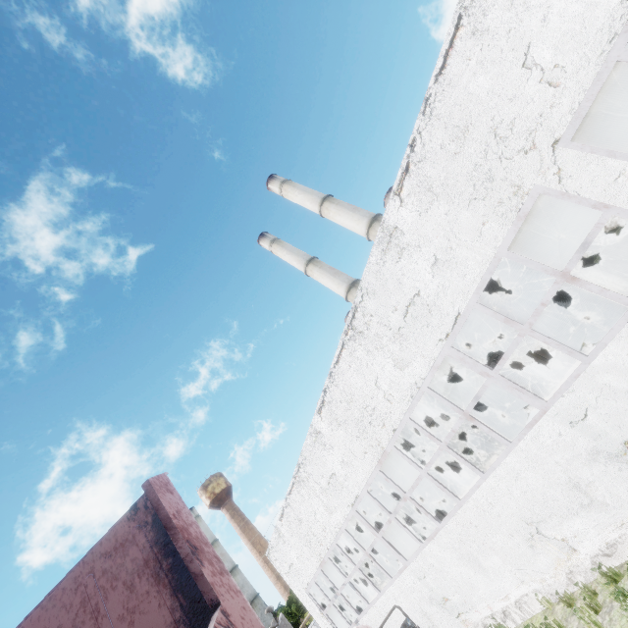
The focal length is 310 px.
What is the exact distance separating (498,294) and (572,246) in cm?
514

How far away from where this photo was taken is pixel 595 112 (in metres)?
17.7

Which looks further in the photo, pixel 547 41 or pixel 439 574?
pixel 439 574

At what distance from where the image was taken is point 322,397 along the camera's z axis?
1140 centimetres

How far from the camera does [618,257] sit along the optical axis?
11.3 m

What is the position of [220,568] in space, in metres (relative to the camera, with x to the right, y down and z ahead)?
(-0.67, 1.82, 2.25)

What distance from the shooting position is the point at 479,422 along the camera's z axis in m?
7.92

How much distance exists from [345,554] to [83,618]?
44.5ft

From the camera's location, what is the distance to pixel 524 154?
5.96 metres

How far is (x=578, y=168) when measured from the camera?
5.54 meters

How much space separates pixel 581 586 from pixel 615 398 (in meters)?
4.91

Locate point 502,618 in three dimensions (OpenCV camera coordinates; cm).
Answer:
(536, 865, 891)

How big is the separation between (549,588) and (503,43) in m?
12.2

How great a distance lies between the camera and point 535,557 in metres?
7.86

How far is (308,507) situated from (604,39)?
16.4 meters

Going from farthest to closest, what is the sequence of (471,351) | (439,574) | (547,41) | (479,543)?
(471,351), (439,574), (479,543), (547,41)

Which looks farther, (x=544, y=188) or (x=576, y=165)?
(x=544, y=188)

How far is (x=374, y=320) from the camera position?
358 inches

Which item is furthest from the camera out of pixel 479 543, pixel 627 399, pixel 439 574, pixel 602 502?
pixel 439 574

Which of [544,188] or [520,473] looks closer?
[544,188]

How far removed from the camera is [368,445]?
10539 millimetres

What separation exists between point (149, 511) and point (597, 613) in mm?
9248

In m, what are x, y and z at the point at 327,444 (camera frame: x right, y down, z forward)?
(0.50, 4.92, 11.89)
